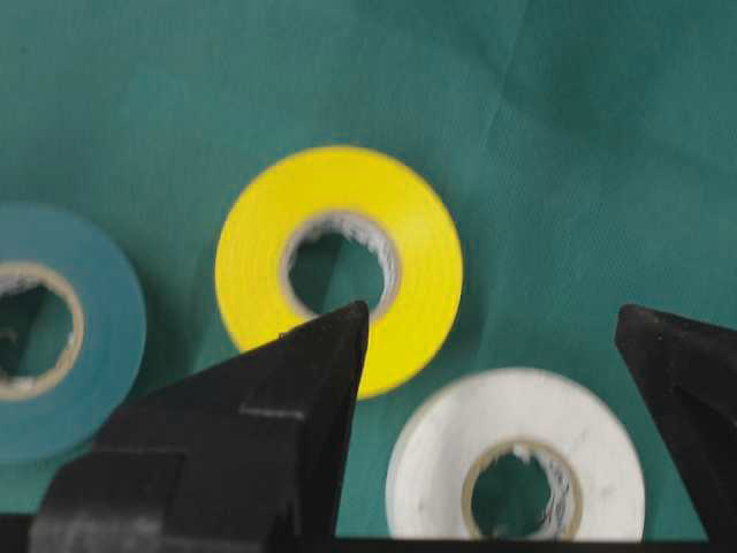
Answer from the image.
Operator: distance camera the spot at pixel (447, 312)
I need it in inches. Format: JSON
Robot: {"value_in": 8.6}
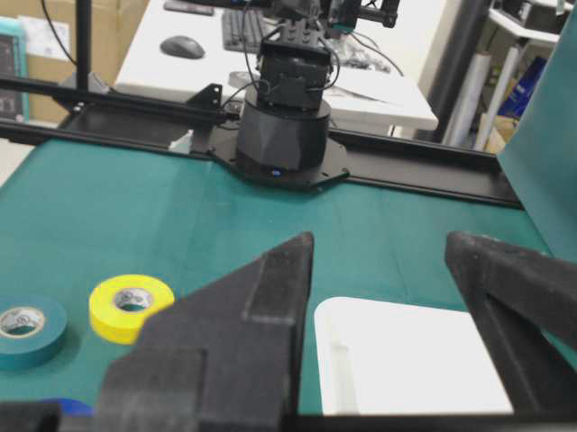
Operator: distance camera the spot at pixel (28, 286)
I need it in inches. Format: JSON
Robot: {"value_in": 21.8}
